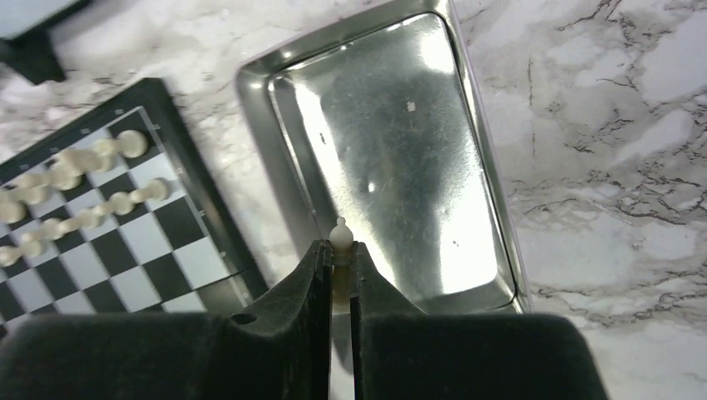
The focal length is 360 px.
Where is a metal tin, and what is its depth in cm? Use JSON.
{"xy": [362, 106], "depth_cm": 22.3}
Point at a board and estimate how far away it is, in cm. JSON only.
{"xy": [162, 260], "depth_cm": 26.1}
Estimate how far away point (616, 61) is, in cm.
19.5
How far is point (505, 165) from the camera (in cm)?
21.9
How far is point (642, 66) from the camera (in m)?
0.194
